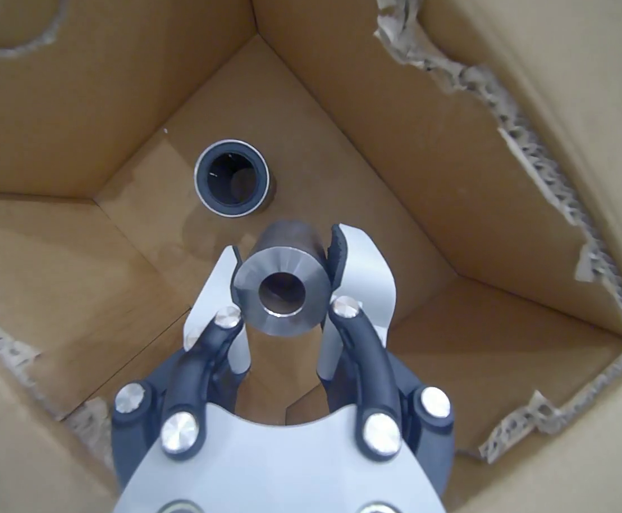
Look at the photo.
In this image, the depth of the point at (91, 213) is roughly 22 cm.
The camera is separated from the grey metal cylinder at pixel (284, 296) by 10 cm.
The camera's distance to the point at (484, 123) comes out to 10 cm.
